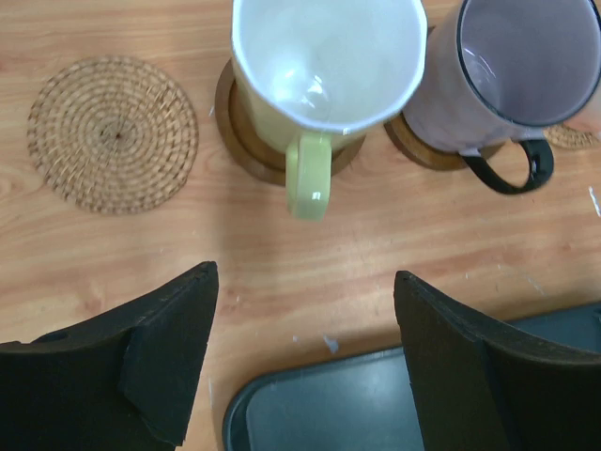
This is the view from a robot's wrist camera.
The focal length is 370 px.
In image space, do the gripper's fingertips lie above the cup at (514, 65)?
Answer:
no
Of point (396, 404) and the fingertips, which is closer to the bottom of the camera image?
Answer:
point (396, 404)
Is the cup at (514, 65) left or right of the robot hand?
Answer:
right
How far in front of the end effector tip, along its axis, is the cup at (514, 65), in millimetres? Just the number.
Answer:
169
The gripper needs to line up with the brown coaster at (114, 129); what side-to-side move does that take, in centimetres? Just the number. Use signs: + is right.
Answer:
-13.2
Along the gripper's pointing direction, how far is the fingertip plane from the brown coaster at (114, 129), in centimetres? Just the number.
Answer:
12.4
